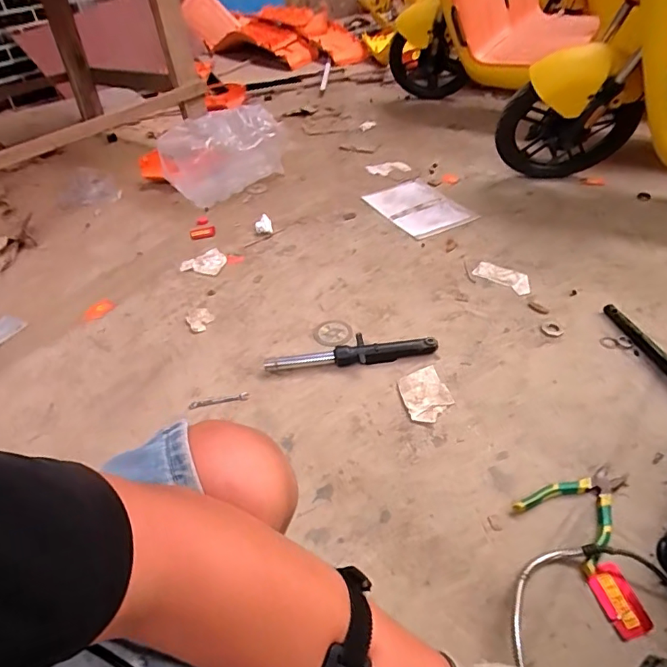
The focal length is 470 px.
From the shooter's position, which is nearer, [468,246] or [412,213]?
[468,246]

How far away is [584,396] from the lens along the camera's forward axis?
0.94 m

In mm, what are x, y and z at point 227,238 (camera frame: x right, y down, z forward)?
(-325, -291, 1445)

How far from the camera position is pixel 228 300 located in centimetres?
123.0

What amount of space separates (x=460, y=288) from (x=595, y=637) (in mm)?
798

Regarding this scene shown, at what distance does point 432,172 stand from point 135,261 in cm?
112.2

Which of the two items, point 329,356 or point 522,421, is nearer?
point 522,421

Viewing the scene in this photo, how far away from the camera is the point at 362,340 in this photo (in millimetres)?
1069

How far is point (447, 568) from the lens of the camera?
0.71 m

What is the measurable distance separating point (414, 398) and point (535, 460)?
0.799ft

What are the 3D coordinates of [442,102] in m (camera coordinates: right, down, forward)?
(0.579, -1.230, 2.513)

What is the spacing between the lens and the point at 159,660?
0.958 feet

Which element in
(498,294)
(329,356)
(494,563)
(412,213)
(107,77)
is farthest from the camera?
(107,77)

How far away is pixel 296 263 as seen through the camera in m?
1.35

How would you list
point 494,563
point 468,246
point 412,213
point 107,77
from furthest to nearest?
point 107,77 > point 412,213 > point 468,246 > point 494,563

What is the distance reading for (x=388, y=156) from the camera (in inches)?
76.73

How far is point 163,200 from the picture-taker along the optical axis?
163.3cm

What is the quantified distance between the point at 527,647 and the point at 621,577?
0.18 metres

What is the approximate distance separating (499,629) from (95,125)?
5.549ft

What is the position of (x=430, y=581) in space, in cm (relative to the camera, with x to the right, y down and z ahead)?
(14.3, 36.5, 69.5)

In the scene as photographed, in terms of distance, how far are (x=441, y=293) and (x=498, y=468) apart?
1.680ft

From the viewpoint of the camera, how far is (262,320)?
1.17m

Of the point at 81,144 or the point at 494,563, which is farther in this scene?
the point at 81,144
